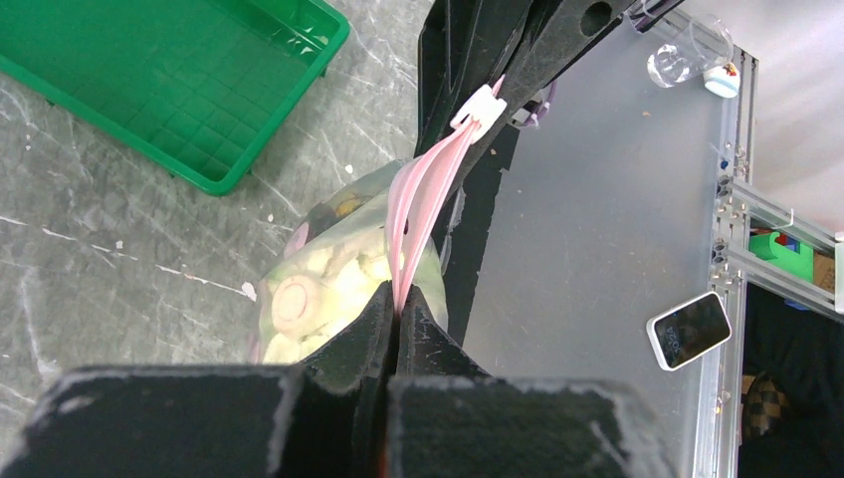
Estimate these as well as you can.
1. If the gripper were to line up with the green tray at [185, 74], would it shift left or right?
Left.
